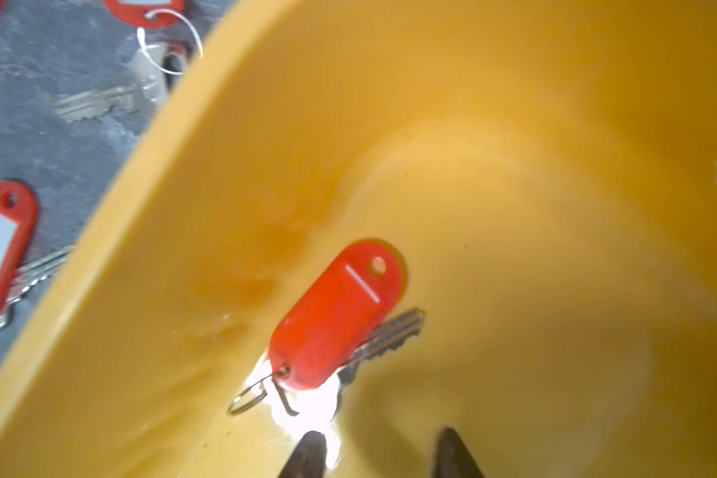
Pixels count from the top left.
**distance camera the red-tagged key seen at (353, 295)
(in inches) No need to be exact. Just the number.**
4

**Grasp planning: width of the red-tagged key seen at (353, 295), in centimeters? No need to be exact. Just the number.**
2

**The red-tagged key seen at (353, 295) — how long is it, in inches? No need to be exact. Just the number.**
2

